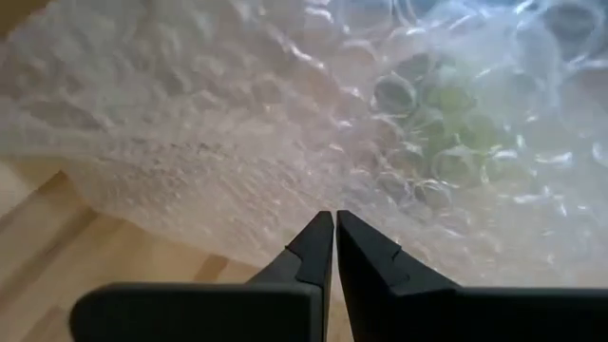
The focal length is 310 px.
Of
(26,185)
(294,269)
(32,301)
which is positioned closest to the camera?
(294,269)

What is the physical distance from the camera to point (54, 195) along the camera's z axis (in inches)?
9.88

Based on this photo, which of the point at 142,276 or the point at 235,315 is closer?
the point at 235,315

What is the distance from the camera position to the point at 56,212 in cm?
24.0

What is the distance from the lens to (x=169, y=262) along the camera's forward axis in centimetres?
21.8

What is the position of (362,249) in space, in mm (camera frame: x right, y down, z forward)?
(14, 18, 75)

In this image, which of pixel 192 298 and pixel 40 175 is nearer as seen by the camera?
pixel 192 298

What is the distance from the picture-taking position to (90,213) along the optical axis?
241 millimetres

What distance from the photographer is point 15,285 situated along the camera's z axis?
19.9 centimetres

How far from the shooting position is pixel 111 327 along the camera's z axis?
0.037 m

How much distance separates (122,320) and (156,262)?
205 millimetres

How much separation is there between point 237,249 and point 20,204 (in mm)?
181

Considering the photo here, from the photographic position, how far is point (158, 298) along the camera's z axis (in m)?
0.036

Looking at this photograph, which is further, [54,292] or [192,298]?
[54,292]

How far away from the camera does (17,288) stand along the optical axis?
0.651 ft

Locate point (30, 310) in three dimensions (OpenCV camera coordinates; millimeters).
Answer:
(-172, 85, 190)

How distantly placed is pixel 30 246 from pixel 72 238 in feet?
0.086

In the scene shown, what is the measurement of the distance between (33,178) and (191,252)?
164mm

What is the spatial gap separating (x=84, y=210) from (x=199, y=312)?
10.41 inches

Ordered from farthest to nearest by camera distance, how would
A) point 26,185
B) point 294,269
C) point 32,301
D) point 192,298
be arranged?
point 26,185, point 32,301, point 294,269, point 192,298

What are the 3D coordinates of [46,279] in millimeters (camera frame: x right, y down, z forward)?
(-174, 70, 203)

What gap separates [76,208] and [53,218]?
0.053 ft

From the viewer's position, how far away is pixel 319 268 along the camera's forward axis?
0.215 feet
